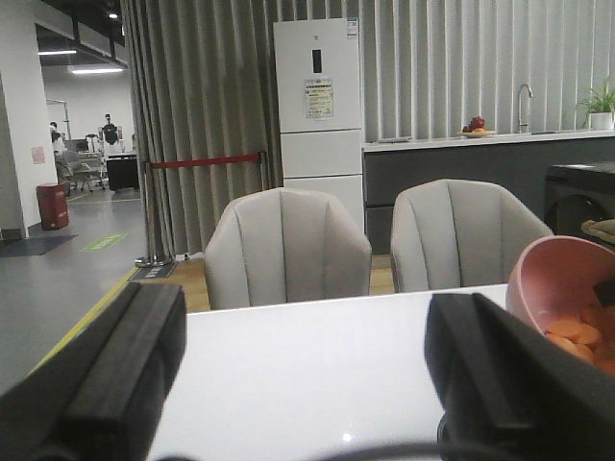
Q: What's the camera depth reading for the white refrigerator at pixel column 319, row 107? Roughly is fine. Say it as you would aloud.
A: Three hundred twenty-six centimetres.
Q: Find the distance between point column 312, row 138 and the camera. Roughly is fine. Say it as you would aloud.
A: Three hundred thirty centimetres.
Q: Camera-to-point column 352, row 130 range? Roughly is fine. Say it as you would aloud.
A: Three hundred twenty-eight centimetres.
Q: Report the depth value at point column 290, row 61. Roughly is fine. Say it as you would aloud.
A: Three hundred twenty-one centimetres.
Q: Please report the distance between the lens and point column 495, row 279. Roughly is fine. Say it as you would aloud.
A: One hundred forty-two centimetres.
Q: Tell which is farther away: point column 348, row 41 or point column 338, row 390.
A: Point column 348, row 41.
Q: Please verify whether the lens is less than 200 centimetres from point column 504, row 191. True or false?
A: True.
Q: How far is point column 312, row 138 away from the white refrigerator at pixel column 319, row 107? Roughly is fine. Say it as you would aloud.
A: Twenty-two centimetres.
